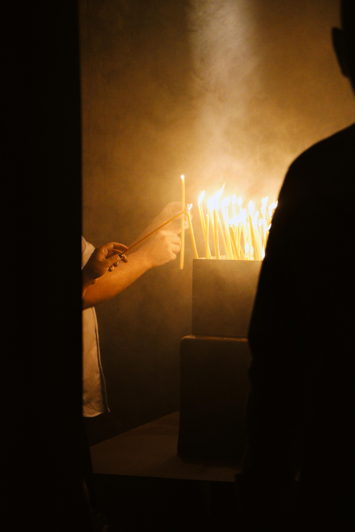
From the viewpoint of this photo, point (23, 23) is 80 cm away.
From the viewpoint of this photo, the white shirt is 152 cm away.
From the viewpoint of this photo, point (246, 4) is 179 cm away.
